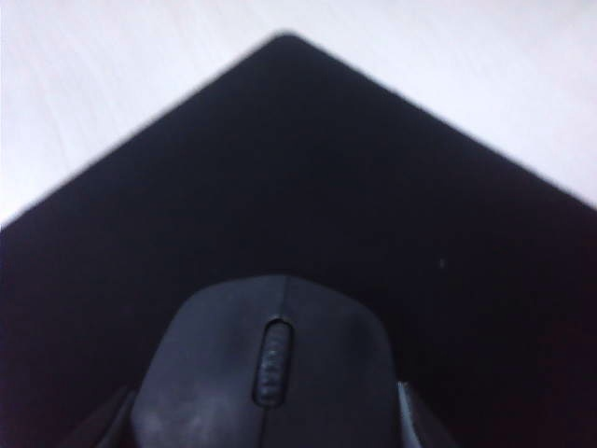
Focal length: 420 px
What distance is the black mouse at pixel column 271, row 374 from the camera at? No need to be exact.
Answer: about 3 in
